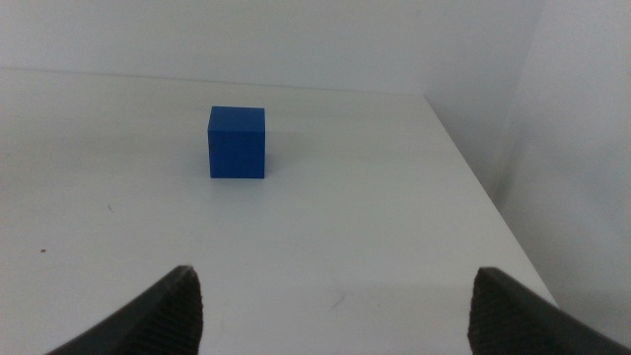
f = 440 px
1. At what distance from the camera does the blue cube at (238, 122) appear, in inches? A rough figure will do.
17 in
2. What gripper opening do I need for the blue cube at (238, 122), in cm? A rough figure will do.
5 cm
